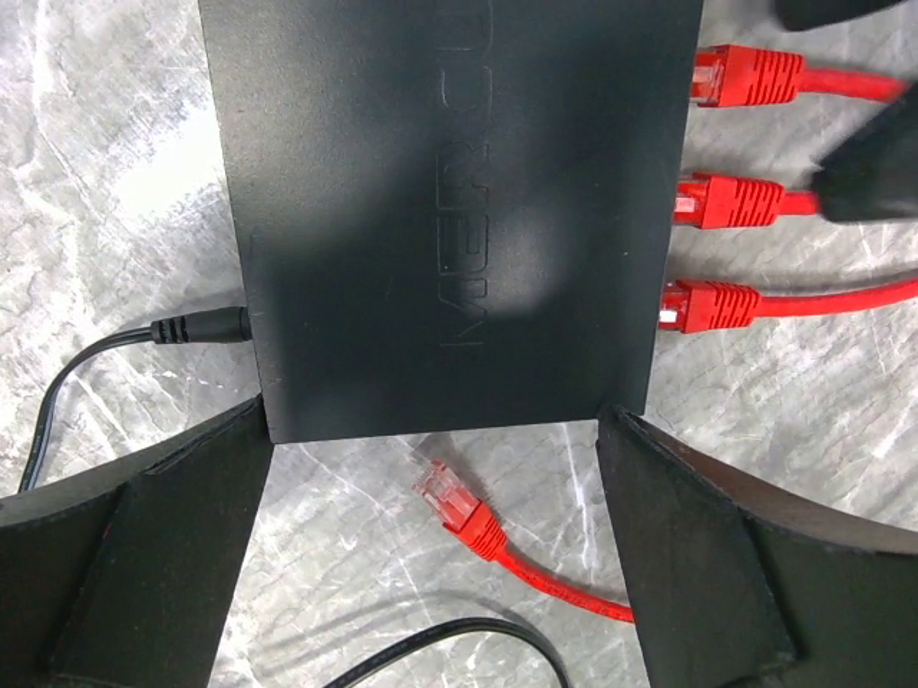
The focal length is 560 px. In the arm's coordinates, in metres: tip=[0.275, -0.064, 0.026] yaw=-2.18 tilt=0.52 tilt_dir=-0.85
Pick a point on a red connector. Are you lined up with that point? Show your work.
Red connector: at (712, 201)
Going straight down, the gripper lands at: (434, 414)
Offset right in the picture ≈ 0.070 m
Offset up in the picture ≈ 0.055 m
Picture right, in the arm's axes = (cos(yaw), sin(yaw)) = (cos(-2.18), sin(-2.18)) = (-0.572, -0.820)
Picture up, in the arm's axes = (-sin(yaw), cos(yaw)) = (0.820, -0.572)
Move = offset right × picture right + offset up × picture up = 0.070 × (-0.572, -0.820) + 0.055 × (0.820, -0.572) = (0.005, -0.089) m
New position = tip + move = (0.275, -0.064) + (0.005, -0.089) = (0.280, -0.153) m
Distance to move = √(0.005² + (-0.089)²) = 0.089 m
Lined up (within 0.02 m)? 0.089 ≥ 0.02, so no
